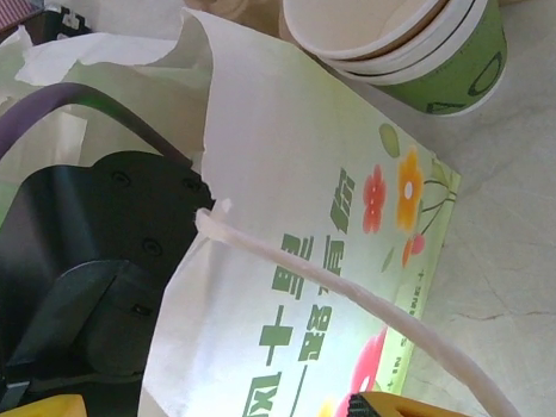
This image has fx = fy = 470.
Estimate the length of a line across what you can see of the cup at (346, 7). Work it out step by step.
Physical span: about 7.7 cm
Opposite edges: (284, 7), (443, 7)
Apparent span = 443 - 284 = 159 px
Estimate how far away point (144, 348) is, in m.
0.148
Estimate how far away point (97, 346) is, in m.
0.144
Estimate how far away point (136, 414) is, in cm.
19.1
